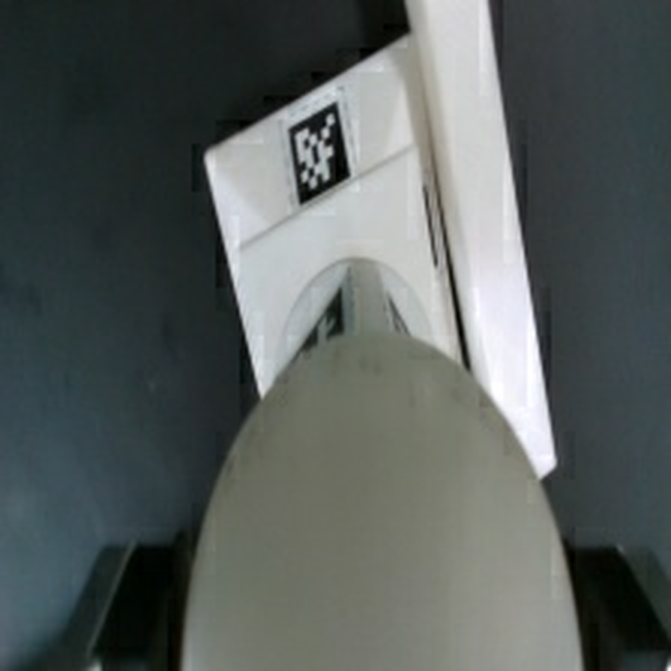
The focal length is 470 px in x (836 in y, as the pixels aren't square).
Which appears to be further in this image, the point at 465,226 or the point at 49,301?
the point at 49,301

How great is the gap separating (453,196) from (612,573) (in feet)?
0.344

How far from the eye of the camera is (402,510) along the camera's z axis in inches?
2.53

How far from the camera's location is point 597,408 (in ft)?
0.740

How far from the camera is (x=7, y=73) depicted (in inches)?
7.23

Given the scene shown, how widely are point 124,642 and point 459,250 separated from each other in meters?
0.141

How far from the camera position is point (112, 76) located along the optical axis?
187mm

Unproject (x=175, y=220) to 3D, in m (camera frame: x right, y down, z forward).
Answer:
(-0.069, -0.026, 0.198)

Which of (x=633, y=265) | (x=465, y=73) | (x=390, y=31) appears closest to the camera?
(x=465, y=73)

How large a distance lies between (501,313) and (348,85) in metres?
0.077

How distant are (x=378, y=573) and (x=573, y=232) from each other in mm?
182

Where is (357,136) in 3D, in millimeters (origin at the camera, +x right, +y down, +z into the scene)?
(7, -42, 180)

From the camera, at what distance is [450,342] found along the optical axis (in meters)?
0.203

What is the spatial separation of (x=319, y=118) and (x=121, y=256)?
89mm

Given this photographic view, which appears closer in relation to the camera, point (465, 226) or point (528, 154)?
point (465, 226)

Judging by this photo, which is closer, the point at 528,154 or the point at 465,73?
the point at 465,73

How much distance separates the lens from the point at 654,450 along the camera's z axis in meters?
0.231

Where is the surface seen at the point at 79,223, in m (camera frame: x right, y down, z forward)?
(-0.107, -0.025, 0.195)

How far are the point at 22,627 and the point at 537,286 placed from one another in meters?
0.258

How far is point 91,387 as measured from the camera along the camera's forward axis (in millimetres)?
208

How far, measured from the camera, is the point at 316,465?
0.220ft

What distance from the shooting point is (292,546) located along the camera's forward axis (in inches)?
2.54

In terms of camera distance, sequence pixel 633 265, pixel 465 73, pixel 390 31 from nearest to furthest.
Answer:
1. pixel 465 73
2. pixel 390 31
3. pixel 633 265
